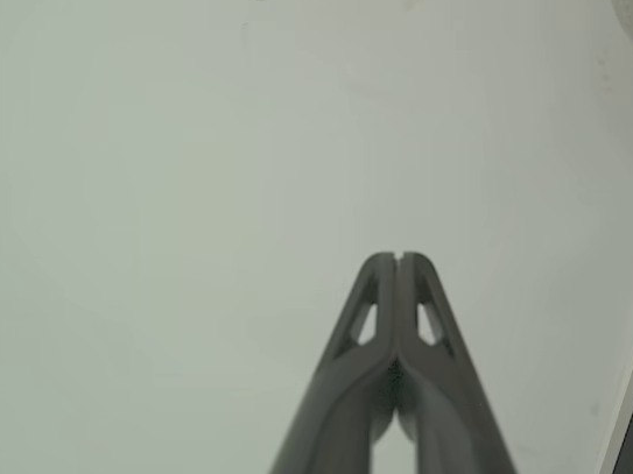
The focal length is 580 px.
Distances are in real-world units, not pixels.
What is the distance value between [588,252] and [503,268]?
0.114 metres

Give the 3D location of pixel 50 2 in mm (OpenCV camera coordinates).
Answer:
(-276, -245, 630)

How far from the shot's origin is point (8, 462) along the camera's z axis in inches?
35.36

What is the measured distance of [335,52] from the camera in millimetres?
628

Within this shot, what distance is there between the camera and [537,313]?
738mm

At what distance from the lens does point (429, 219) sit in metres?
0.697

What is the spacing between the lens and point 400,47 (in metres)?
0.619

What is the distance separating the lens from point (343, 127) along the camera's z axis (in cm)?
66.1

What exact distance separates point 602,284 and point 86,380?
2.347 feet

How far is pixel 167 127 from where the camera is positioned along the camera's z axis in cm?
67.8

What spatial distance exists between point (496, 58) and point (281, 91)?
24.5 cm

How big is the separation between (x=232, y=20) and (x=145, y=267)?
0.324 metres

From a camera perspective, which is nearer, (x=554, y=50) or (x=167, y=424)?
(x=554, y=50)

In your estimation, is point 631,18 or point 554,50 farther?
point 554,50

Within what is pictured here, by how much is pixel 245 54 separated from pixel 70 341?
45.2 cm

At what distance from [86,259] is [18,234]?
83 mm

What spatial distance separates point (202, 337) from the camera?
79.0 cm

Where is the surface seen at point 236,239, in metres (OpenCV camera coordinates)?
(-0.100, 0.003, 0.728)

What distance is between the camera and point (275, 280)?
29.42 inches

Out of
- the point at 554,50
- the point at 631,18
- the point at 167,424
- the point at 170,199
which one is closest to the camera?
the point at 631,18

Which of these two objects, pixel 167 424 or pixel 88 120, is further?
pixel 167 424

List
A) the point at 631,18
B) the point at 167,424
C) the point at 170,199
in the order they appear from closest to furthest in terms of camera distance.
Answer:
the point at 631,18
the point at 170,199
the point at 167,424

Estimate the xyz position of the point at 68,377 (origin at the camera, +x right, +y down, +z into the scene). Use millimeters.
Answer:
(-337, 193, 829)
